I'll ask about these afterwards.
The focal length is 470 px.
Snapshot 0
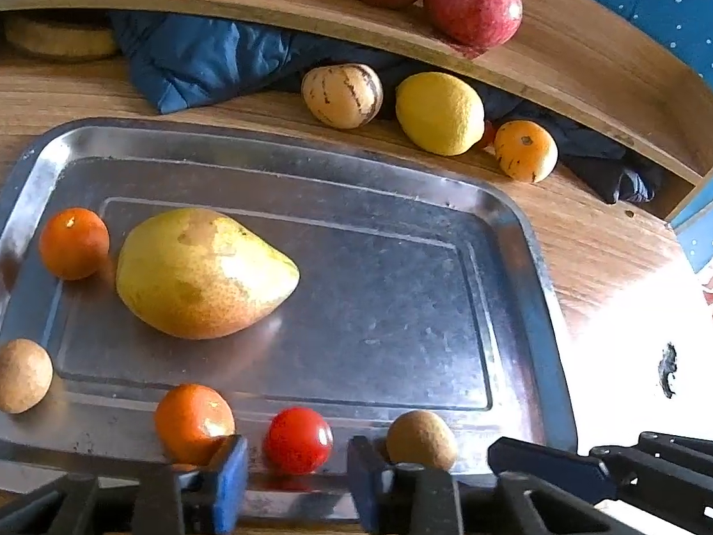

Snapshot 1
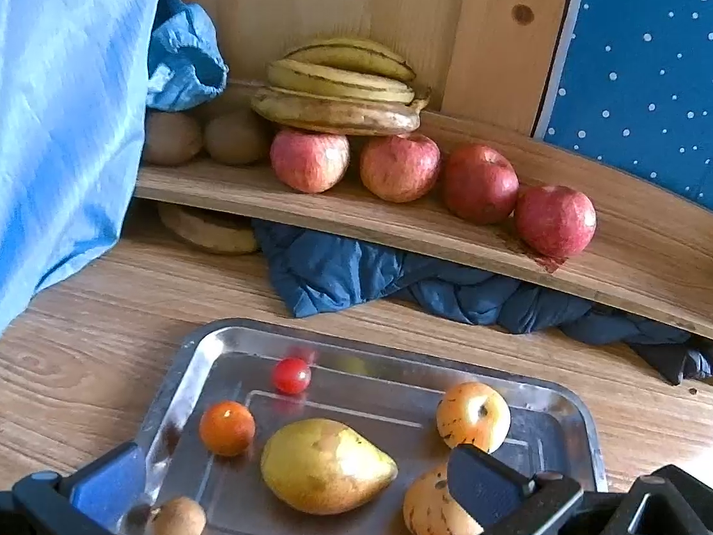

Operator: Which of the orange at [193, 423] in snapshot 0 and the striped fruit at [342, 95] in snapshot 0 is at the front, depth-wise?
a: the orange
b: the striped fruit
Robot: a
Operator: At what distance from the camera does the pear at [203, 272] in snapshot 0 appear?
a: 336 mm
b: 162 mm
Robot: b
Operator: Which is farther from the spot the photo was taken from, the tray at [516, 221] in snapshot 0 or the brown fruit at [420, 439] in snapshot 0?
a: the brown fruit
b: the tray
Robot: b
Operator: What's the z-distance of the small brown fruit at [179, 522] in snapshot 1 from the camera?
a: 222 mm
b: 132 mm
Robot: a
